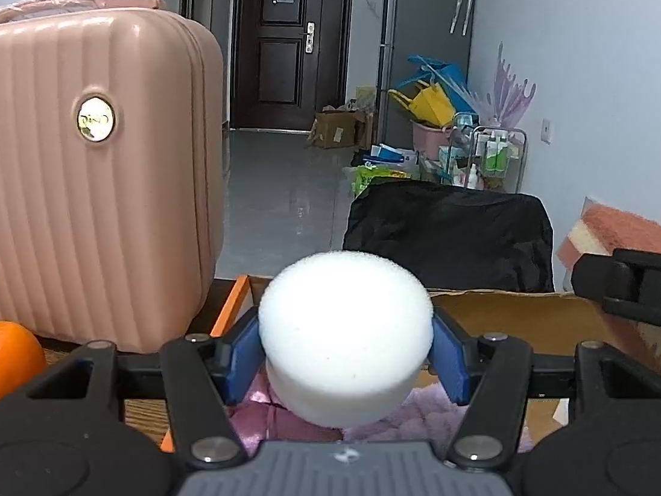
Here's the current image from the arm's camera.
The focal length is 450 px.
Measured horizontally, which side edge of the photo is a longer distance from the pink ribbed suitcase at (x=44, y=178): left or right? right
For someone facing the lens head-on, which arm, right or left, would have to reach across their body to touch the pink ribbed suitcase at (x=44, y=178)? left
